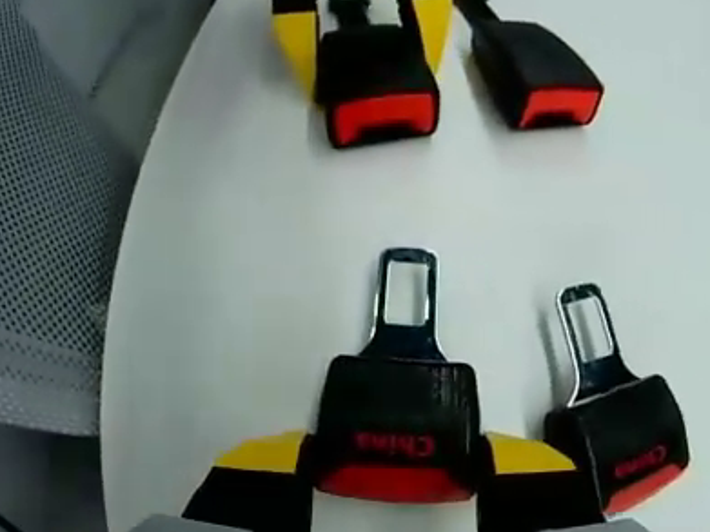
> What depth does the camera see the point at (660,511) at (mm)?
102
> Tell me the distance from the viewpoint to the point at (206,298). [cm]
15.6
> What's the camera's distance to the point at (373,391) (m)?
0.114
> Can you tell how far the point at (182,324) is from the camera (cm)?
15.2
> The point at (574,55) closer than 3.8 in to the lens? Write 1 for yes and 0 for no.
0
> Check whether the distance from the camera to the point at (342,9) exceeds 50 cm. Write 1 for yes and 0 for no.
0
